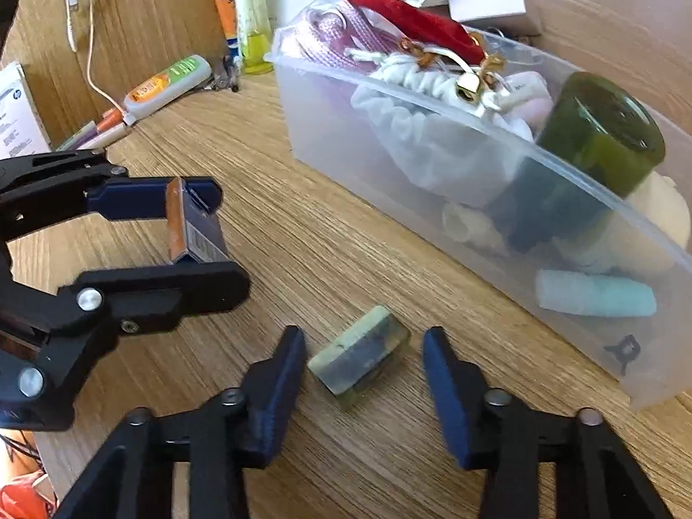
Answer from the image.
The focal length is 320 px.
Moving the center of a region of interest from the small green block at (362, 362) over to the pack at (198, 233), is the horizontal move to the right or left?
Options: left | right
left

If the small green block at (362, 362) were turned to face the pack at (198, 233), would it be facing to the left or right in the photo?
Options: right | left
left

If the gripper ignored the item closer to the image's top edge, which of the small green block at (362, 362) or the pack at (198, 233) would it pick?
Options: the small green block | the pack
the small green block

